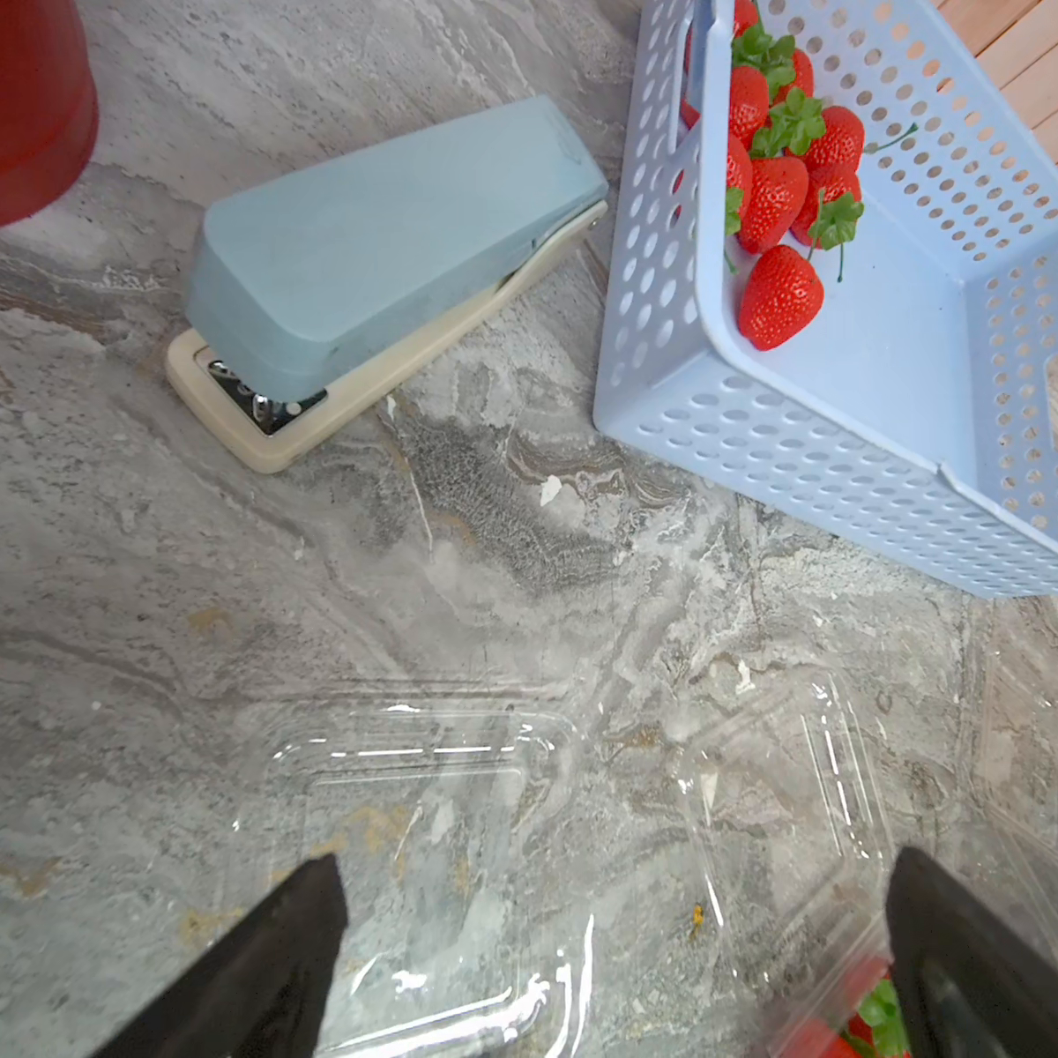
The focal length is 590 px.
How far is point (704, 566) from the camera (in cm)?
26.1
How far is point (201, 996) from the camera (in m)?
0.066
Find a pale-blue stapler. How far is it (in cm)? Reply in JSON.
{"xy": [354, 262], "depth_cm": 13.3}
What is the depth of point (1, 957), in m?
0.128
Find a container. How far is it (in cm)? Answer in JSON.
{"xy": [901, 457], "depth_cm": 21.5}
